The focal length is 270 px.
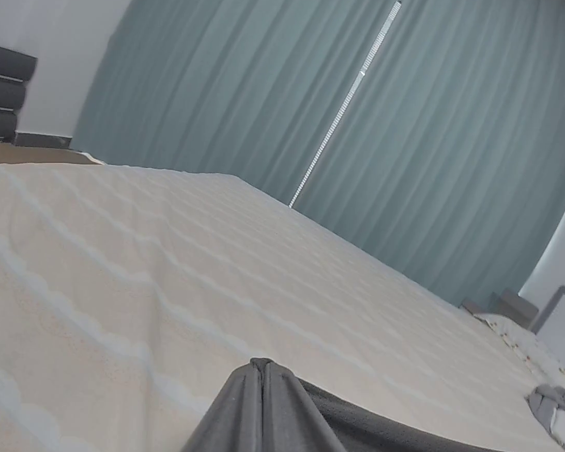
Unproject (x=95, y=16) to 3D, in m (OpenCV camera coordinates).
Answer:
(-1.175, -1.369, 1.213)

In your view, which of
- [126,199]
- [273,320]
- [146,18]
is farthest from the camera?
[146,18]

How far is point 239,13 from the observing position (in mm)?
1352

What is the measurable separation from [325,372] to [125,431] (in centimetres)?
20.4

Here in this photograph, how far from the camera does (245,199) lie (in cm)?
86.7

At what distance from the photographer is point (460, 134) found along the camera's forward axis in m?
1.363

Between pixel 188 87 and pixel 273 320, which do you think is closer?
pixel 273 320

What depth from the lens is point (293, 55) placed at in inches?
54.68

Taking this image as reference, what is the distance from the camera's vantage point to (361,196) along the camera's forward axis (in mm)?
1504

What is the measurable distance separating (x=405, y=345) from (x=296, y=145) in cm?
126.2

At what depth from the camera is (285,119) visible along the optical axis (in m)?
1.472

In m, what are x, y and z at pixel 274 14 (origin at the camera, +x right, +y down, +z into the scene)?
(-0.026, -1.247, 1.340)

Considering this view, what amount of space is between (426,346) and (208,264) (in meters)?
0.459

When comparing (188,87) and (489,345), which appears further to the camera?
(188,87)

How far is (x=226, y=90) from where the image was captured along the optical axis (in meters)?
1.467

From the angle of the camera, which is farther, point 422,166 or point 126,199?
point 422,166

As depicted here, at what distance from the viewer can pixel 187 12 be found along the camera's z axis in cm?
136.6

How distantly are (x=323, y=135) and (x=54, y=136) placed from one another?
1849mm

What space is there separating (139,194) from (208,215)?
5.66 inches

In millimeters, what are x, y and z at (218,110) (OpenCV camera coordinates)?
(-372, -692, 1498)

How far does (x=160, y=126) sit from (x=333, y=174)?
1.119 m

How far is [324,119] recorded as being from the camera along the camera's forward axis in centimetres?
144.7

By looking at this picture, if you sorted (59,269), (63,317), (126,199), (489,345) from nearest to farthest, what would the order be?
(63,317), (59,269), (126,199), (489,345)
